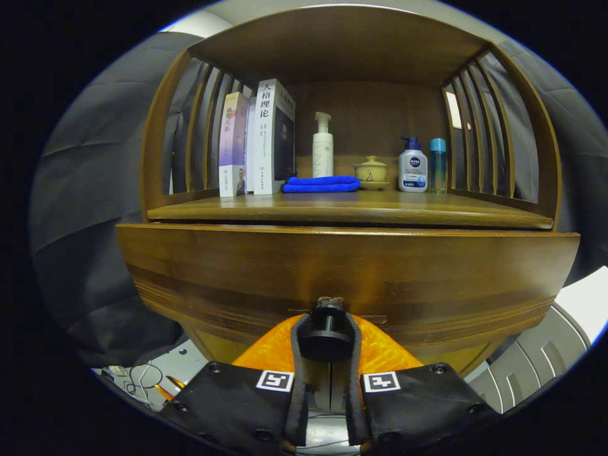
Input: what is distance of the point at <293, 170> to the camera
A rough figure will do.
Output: approximately 48 cm
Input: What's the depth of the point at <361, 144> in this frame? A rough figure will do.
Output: approximately 46 cm
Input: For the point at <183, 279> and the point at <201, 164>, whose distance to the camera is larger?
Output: the point at <201, 164>
